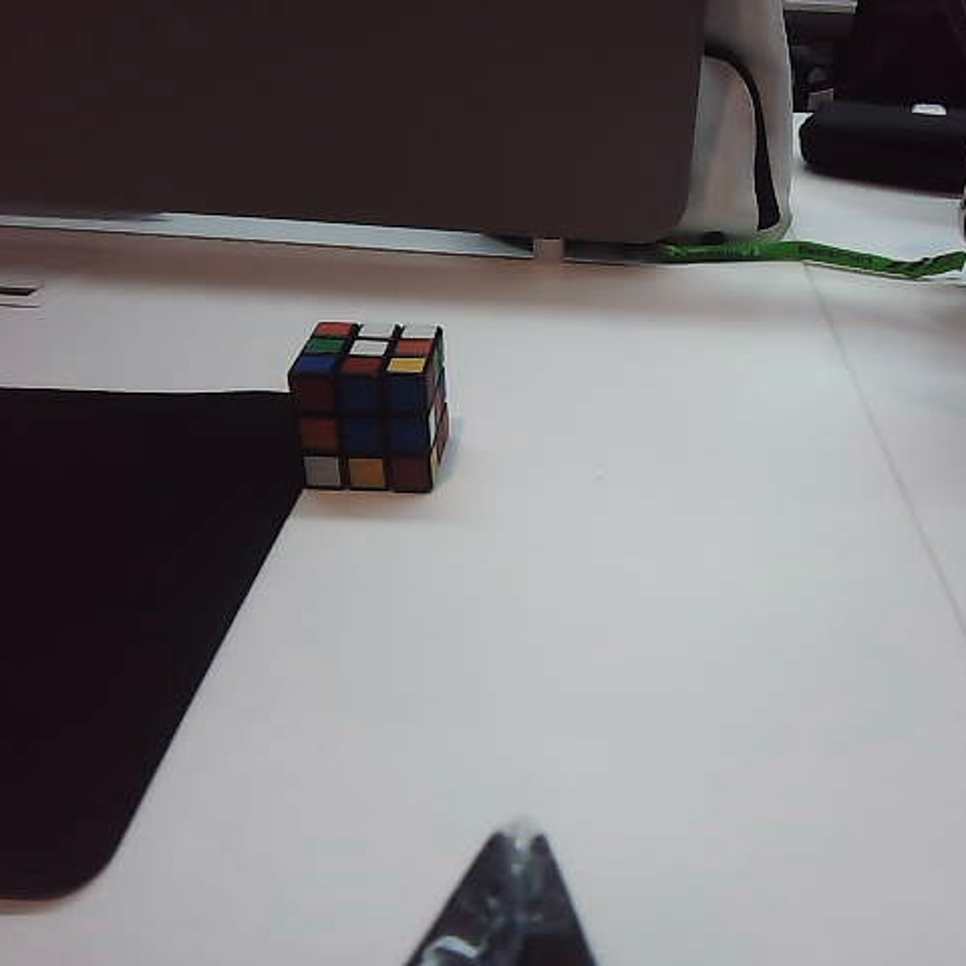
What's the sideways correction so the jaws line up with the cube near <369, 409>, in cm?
left by 9.7 centimetres
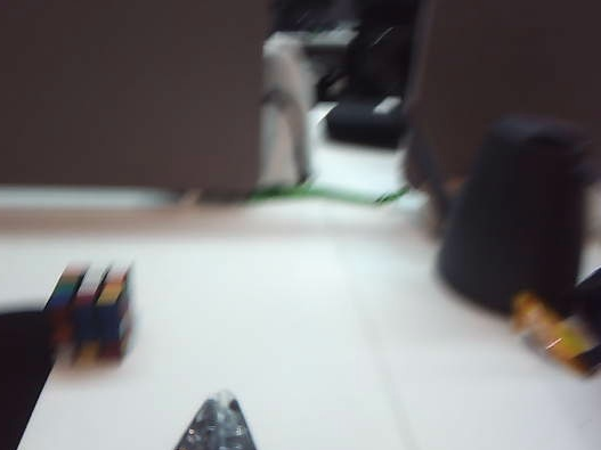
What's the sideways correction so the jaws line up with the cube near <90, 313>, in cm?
left by 14.1 centimetres
